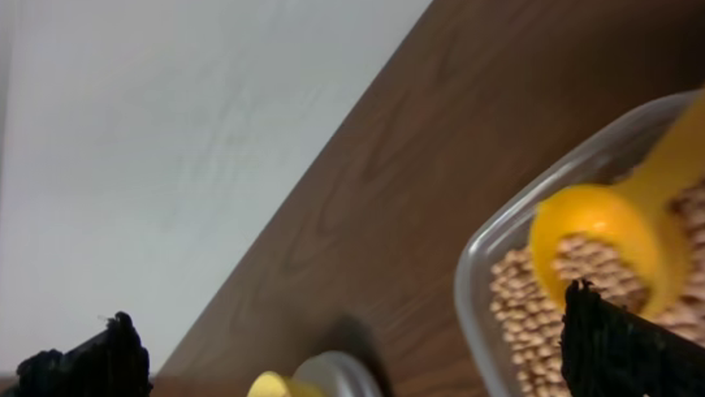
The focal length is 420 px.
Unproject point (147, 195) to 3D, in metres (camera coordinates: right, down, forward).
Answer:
(-0.285, -0.004, 0.575)

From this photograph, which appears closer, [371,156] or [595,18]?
[595,18]

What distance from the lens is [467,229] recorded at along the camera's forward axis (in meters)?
0.343

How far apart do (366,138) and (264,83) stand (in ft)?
0.434

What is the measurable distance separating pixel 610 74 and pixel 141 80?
0.431 m

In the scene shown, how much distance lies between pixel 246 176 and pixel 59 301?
456 mm

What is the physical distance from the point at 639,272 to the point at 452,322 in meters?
0.160

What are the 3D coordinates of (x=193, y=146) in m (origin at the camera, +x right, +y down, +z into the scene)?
(-0.202, -0.066, 0.527)

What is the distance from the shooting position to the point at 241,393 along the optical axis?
61.3 cm

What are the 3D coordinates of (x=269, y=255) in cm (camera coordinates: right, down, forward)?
(-12.6, 8.7, 64.3)

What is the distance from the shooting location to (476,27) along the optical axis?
386mm

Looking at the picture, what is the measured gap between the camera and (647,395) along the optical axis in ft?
0.237

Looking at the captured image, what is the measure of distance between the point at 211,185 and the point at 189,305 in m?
0.352

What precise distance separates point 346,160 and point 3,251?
53.7 centimetres

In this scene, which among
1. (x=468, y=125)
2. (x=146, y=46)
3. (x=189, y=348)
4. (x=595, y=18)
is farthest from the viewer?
(x=189, y=348)

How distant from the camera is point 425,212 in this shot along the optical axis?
38.5cm

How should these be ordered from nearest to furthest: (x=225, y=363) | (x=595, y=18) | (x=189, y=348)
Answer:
1. (x=595, y=18)
2. (x=225, y=363)
3. (x=189, y=348)

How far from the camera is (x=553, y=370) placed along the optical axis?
0.678ft

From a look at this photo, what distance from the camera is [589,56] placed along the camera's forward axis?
0.947 ft

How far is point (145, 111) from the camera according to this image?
18.65 inches

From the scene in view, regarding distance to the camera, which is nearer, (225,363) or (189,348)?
(225,363)

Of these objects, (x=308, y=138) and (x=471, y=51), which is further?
(x=308, y=138)

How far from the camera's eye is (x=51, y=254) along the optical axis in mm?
633
